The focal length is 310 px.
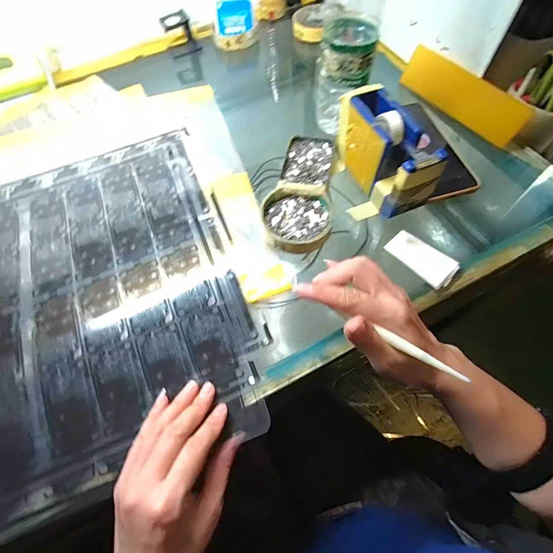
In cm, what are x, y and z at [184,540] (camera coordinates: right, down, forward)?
(-6.5, 18.6, 22.2)

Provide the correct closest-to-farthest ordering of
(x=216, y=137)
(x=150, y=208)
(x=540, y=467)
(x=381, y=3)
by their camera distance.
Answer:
(x=540, y=467)
(x=150, y=208)
(x=216, y=137)
(x=381, y=3)

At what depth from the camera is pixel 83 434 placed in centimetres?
27.5

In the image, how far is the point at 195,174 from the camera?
15.68 inches

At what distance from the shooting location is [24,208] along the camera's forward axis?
390 millimetres

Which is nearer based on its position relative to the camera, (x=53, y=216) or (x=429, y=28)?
(x=53, y=216)

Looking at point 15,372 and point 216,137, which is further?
point 216,137

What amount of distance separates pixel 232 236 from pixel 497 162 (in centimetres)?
38.1

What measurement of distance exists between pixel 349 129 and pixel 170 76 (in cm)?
42.8

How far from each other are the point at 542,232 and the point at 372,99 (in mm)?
243

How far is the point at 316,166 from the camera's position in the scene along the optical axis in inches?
15.59

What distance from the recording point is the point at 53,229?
14.52 inches

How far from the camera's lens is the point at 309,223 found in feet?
1.170

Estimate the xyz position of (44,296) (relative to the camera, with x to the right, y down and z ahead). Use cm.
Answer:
(-24.0, 2.1, 32.5)

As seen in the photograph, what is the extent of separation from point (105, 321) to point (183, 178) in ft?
0.642

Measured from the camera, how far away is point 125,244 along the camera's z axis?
0.350 m

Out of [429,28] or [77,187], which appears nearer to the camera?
[77,187]

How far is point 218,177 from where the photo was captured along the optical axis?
39.4cm

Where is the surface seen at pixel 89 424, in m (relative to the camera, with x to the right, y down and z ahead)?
(-0.166, 0.131, 0.278)

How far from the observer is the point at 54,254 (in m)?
0.351

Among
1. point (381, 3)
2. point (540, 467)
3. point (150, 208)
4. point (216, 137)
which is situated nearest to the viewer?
point (540, 467)

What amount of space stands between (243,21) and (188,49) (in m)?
0.107

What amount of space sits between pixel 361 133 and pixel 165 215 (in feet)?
0.786
